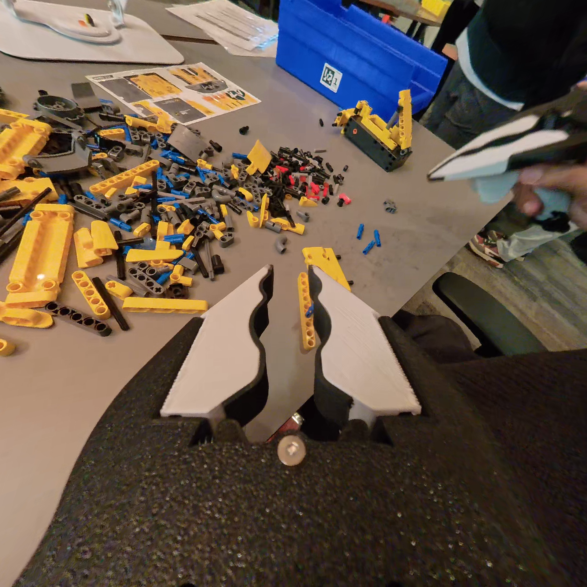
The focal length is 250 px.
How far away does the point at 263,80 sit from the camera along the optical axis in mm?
447

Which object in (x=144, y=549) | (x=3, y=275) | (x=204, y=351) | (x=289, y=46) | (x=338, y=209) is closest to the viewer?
(x=144, y=549)

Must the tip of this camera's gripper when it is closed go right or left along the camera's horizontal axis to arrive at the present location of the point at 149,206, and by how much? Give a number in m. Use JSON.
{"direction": "left", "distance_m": 0.130}

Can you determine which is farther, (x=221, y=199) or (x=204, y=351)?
(x=221, y=199)

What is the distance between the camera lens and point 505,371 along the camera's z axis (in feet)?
0.686

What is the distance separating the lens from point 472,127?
849 millimetres

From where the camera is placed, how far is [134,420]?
6.1cm

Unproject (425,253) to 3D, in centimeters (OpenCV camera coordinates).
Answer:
(16.5, -5.0, 30.8)

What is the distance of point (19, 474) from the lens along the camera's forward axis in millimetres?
119

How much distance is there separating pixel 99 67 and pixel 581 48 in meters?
1.104

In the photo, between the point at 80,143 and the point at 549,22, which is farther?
the point at 549,22

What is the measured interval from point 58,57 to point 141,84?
0.289 feet

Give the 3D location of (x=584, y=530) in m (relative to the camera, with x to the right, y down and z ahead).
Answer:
(0.143, 0.116, 0.121)

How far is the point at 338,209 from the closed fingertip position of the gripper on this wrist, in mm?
187

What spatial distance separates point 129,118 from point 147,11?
1.338 feet

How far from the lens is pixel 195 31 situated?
0.475 meters

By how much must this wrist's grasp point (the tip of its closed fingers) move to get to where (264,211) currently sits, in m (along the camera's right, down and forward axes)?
(-0.030, -0.071, 0.102)

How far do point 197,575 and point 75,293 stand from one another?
0.193 metres

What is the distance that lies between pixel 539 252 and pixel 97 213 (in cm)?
283.1

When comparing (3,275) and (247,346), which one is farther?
(3,275)

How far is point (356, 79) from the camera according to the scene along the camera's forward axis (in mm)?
433

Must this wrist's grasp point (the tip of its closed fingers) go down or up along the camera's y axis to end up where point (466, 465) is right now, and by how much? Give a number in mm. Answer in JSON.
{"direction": "down", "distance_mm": 52}

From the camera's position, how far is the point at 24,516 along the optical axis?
0.371ft

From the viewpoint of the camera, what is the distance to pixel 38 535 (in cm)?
11.1

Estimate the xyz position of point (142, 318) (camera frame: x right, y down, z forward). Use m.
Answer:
(-0.106, 0.017, 0.173)

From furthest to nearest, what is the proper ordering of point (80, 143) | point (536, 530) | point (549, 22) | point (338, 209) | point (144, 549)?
point (549, 22)
point (338, 209)
point (80, 143)
point (536, 530)
point (144, 549)

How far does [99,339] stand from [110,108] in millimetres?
259
